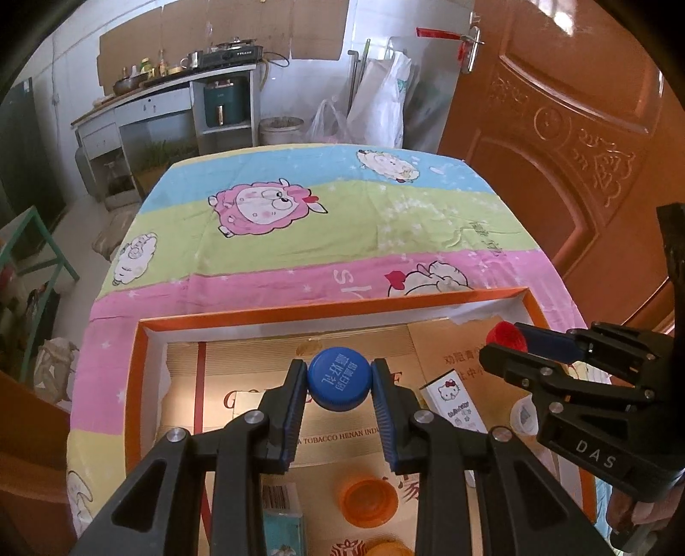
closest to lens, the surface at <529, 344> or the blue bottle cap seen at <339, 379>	the blue bottle cap seen at <339, 379>
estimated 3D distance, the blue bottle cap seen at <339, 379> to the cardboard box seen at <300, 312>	2.3 inches
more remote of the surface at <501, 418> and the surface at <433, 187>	the surface at <433, 187>
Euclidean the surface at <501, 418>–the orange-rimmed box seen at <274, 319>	6.6 inches
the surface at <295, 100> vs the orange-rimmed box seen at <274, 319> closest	the orange-rimmed box seen at <274, 319>
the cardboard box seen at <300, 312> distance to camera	6.1 inches
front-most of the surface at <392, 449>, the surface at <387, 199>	the surface at <392, 449>
